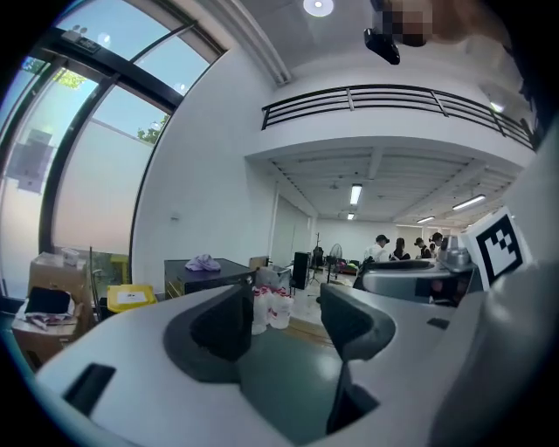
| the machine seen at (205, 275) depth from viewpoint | 0.73 metres |
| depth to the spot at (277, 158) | 2.44 metres |
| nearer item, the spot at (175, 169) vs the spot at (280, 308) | the spot at (175, 169) |
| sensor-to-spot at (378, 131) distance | 1.12 metres |
